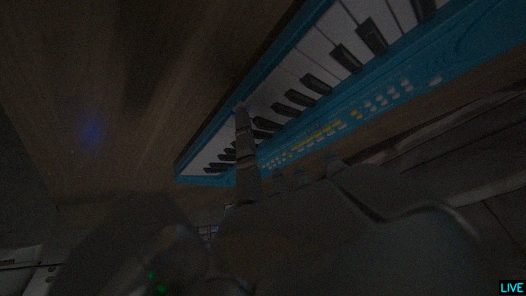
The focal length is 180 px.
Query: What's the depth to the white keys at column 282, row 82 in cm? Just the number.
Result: 14.8
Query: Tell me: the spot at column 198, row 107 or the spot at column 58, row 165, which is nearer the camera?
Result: spot at column 198, row 107
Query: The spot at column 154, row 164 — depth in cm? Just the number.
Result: 31.0
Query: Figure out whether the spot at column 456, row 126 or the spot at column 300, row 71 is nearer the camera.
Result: spot at column 300, row 71
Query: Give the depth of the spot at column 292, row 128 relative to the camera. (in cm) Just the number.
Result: 20.6
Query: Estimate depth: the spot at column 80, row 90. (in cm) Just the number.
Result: 15.0
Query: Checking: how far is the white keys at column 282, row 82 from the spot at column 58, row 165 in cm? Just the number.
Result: 30.5
